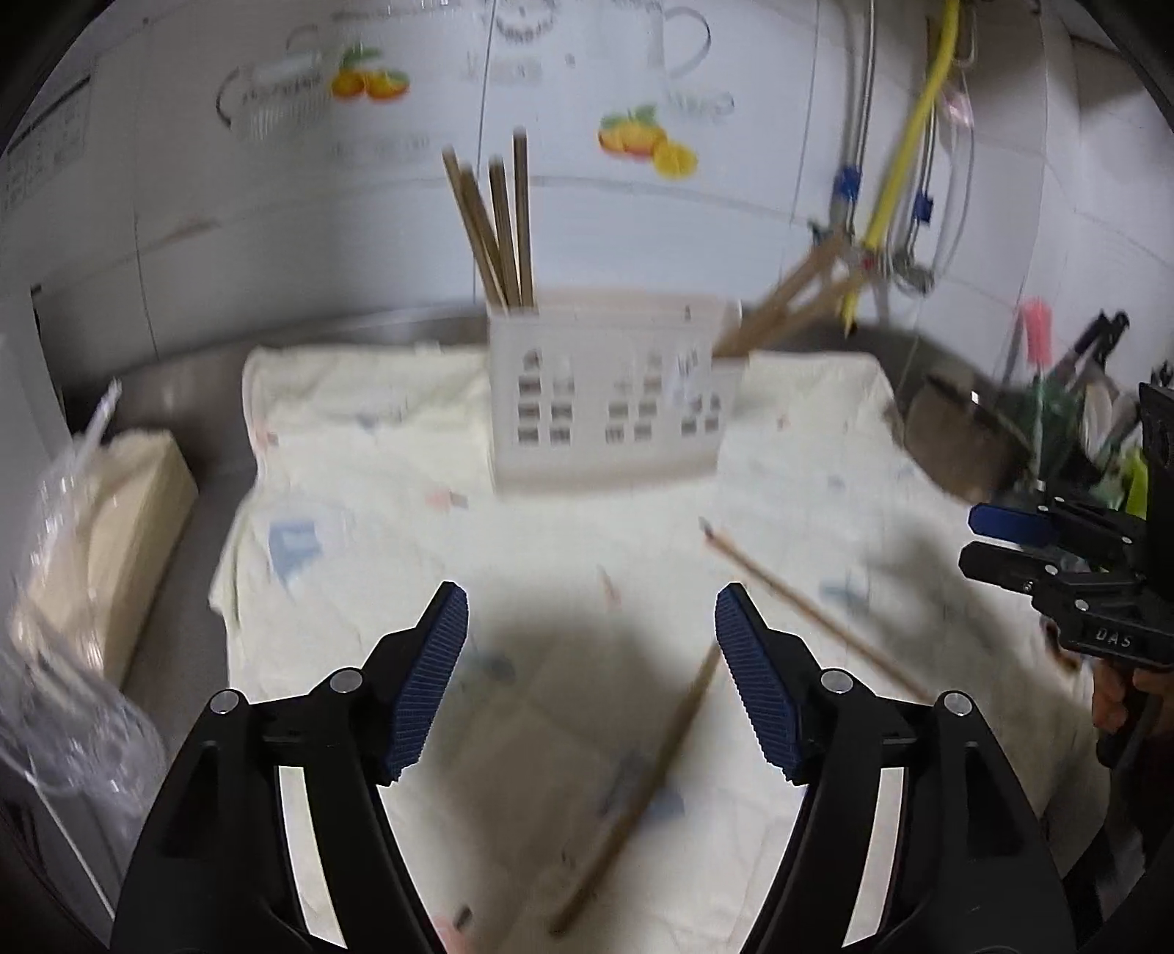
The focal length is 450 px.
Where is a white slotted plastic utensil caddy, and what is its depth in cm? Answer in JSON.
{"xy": [605, 385], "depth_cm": 29.5}
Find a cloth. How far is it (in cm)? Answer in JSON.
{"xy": [373, 501], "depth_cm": 30.7}
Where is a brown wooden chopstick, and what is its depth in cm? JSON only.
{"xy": [495, 296], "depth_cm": 24.7}
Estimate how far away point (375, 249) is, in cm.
30.9
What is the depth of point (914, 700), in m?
0.209
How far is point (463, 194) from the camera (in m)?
0.197
